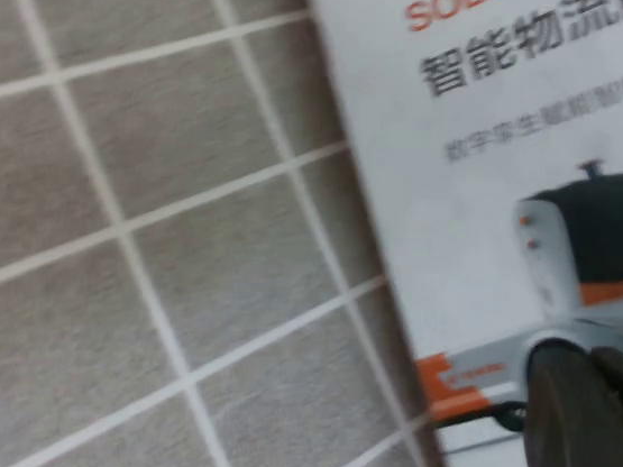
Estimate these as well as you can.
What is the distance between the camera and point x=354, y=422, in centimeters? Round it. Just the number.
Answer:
21
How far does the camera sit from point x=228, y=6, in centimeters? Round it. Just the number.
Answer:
23
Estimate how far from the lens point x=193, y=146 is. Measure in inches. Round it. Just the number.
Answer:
8
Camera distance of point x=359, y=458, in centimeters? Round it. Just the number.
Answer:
21
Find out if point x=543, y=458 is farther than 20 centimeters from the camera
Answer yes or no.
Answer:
no
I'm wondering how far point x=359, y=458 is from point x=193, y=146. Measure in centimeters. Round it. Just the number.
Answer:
11
